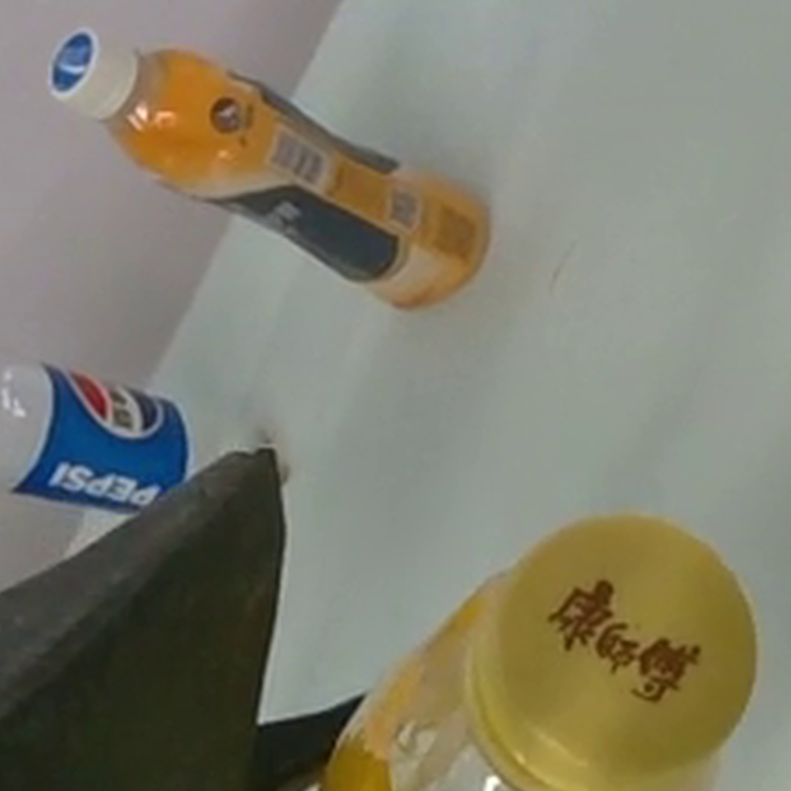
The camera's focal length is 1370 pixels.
If you stood in front of the camera looking at it, would the yellow cap at pixel (610, 659) be on your left?

yes

Which sideways nudge to the tall yellow bottle at pixel (516, 782) is the risky one with the tall yellow-orange bottle at pixel (204, 127) nearby, right or left from the camera's view?

left

If someone said the tall yellow-orange bottle at pixel (204, 127) is to the right of the yellow cap at pixel (610, 659) in this photo, would they be right?

no

Suppose the left side of the image were blacked out. Would the tall yellow bottle at pixel (516, 782) be hidden?

no

